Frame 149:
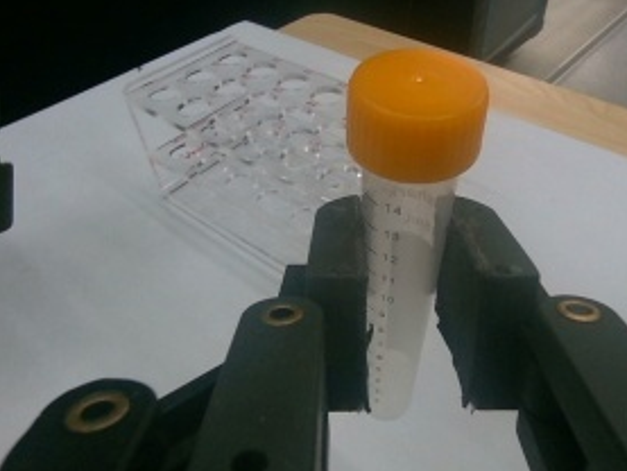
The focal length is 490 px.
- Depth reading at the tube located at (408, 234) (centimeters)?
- 8.2 centimeters
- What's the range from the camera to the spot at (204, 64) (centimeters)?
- 28.7 centimeters
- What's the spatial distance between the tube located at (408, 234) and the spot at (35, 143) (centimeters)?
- 36.5 centimeters
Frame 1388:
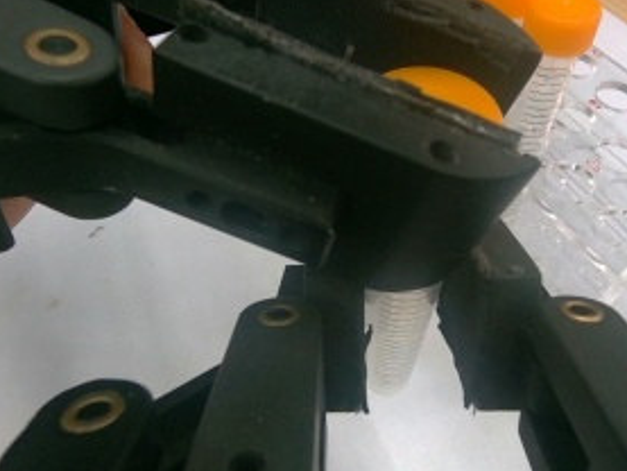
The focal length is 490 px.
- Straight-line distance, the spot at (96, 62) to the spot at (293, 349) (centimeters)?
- 4.6 centimeters
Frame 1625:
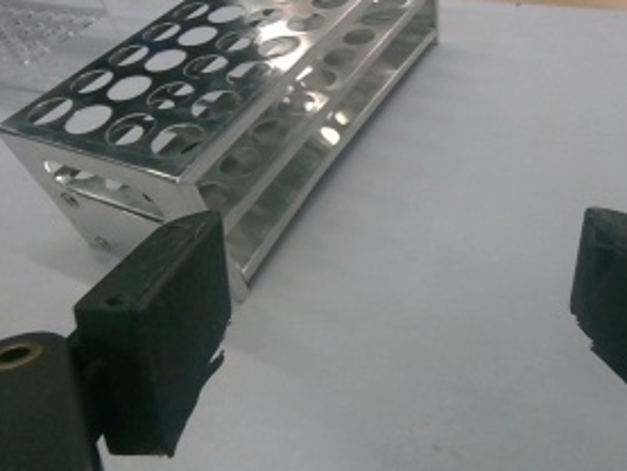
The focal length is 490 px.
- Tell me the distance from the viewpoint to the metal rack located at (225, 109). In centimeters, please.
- 19.6 centimeters
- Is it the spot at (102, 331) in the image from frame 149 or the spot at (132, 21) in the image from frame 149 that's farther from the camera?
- the spot at (132, 21) in the image from frame 149
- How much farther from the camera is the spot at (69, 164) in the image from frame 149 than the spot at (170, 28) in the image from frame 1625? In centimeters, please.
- 9.1 centimeters
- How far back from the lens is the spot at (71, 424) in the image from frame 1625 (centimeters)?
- 5.8 centimeters
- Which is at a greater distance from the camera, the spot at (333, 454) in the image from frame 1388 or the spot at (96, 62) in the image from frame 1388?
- the spot at (333, 454) in the image from frame 1388
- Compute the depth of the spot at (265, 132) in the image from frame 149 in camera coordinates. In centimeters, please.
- 23.8 centimeters
